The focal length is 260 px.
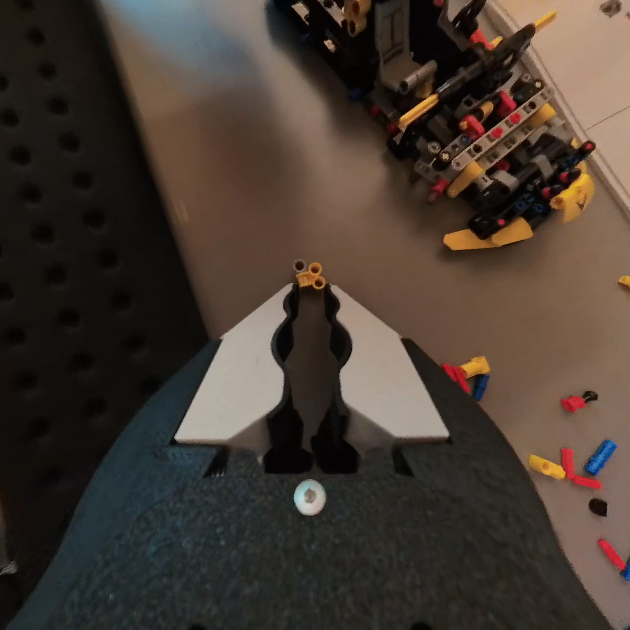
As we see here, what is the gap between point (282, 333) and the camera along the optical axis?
0.330 feet

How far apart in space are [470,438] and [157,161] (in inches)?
8.00

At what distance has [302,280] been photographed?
0.490 feet

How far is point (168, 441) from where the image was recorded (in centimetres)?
6.3

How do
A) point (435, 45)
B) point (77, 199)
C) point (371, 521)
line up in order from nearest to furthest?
point (371, 521)
point (77, 199)
point (435, 45)

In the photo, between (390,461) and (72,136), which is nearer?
(390,461)

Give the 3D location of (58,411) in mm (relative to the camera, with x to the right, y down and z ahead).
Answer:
(-113, 42, 116)

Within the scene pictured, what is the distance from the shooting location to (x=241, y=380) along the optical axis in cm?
7.9

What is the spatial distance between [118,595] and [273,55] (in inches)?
10.00

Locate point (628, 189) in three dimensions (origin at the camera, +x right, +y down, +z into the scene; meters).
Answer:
(0.215, -0.086, 0.182)

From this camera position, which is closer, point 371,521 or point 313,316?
point 371,521

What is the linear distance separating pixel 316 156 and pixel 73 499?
0.215m

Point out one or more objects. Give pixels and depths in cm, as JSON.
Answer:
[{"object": "grey pin", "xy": [300, 266], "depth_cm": 15.8}]

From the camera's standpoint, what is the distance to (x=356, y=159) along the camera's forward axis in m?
0.171

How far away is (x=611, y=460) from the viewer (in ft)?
0.514

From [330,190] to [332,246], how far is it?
37mm

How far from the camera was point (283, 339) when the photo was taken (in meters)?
0.101

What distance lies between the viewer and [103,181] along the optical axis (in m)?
0.134
